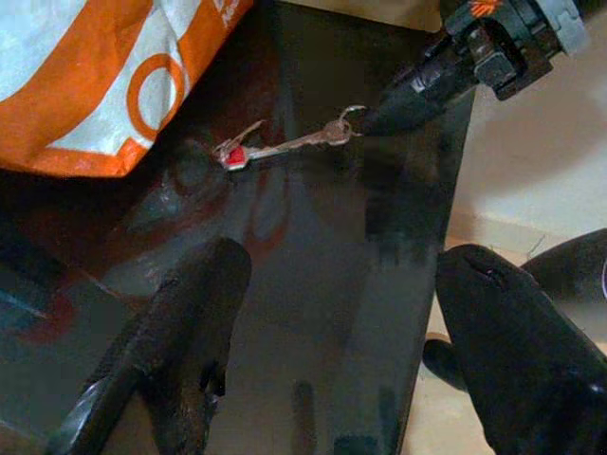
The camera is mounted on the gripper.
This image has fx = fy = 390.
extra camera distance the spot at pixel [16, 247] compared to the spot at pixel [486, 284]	17.0 cm
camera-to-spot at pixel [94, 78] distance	22.8 cm
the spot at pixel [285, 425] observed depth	19.2 cm
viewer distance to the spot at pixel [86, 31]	21.2 cm
